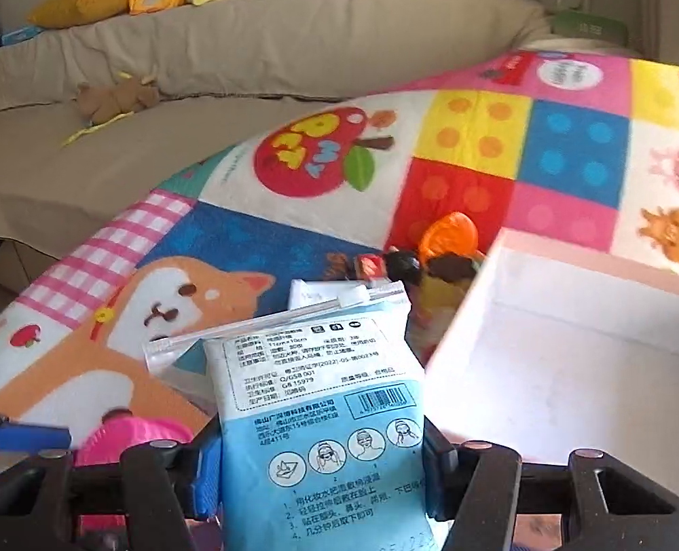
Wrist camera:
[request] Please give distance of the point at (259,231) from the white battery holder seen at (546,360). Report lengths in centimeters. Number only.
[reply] no white battery holder visible
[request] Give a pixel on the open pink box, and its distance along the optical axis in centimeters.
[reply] (604,370), 30.6 cm
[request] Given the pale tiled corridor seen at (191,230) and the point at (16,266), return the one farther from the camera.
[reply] no pale tiled corridor in view
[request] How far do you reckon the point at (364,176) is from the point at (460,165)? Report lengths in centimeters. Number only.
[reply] 8.6
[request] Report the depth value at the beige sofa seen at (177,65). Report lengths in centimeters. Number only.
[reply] 127.0
